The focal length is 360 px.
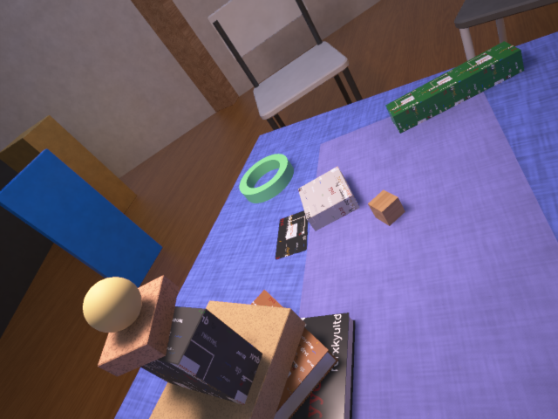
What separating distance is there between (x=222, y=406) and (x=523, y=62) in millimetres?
617

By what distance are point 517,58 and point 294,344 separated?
1.645 ft

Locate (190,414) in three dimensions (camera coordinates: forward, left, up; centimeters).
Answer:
(33.8, 8.3, -19.3)

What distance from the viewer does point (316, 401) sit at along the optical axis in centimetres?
34.1

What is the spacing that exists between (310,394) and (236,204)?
0.42 m

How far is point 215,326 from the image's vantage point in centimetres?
29.8

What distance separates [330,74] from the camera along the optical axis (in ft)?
4.91

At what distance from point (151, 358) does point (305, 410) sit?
15.8 centimetres

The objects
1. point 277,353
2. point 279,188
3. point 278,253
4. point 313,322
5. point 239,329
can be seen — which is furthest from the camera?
point 279,188

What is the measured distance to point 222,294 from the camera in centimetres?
54.9

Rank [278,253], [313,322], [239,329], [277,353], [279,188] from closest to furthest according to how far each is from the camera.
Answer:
[277,353], [239,329], [313,322], [278,253], [279,188]

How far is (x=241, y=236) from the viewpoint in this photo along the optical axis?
62.5 centimetres

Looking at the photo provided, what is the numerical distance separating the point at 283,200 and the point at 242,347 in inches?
13.57

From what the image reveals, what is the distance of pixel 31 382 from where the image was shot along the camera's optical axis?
1989 mm

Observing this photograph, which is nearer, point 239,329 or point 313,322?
point 239,329

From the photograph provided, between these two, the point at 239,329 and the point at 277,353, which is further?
the point at 239,329

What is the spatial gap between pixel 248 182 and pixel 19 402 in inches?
82.68

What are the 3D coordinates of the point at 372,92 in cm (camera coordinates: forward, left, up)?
(213.8, -55.9, 69.4)

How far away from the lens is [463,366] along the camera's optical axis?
0.31 meters

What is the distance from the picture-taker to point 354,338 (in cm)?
38.2

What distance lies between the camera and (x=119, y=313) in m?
0.27

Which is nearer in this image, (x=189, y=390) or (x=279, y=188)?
(x=189, y=390)

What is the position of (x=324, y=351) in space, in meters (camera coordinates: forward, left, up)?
(0.345, -0.044, -0.136)
